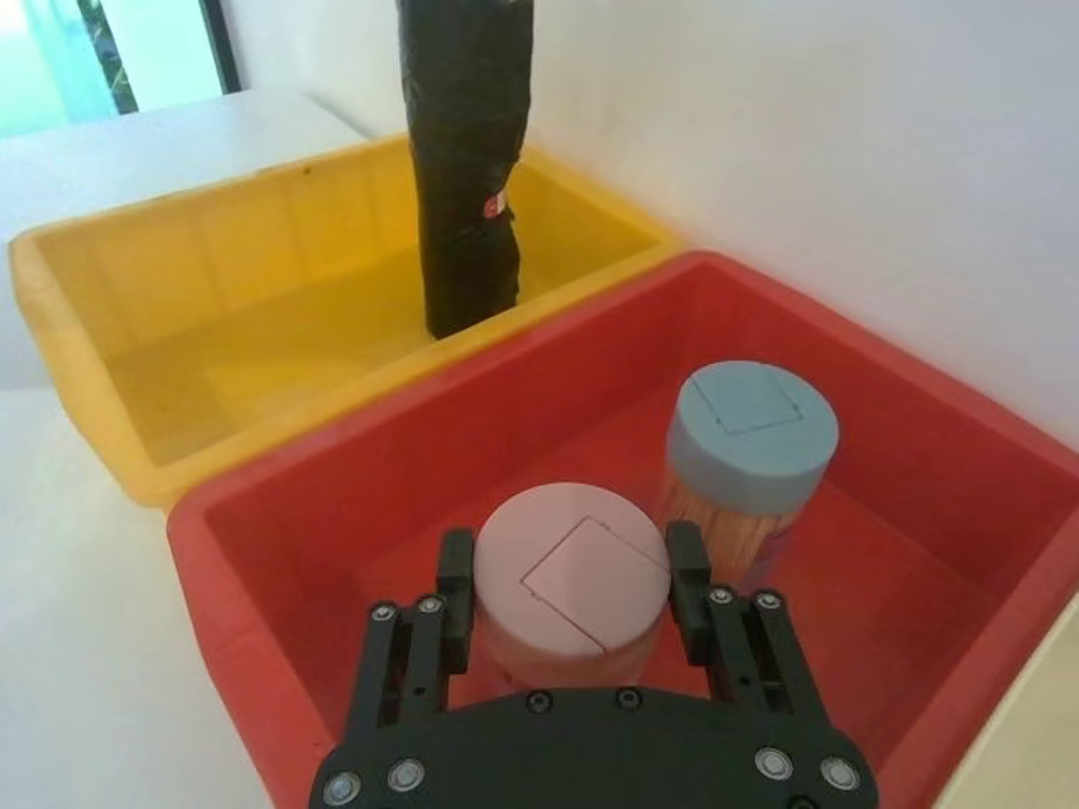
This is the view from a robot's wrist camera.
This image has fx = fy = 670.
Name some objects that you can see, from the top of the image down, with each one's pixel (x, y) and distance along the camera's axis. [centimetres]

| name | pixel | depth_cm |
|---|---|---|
| black wrapped post | [466, 64] | 24.4 |
| yellow plastic bin | [187, 337] | 34.1 |
| red plastic bin | [938, 546] | 26.1 |

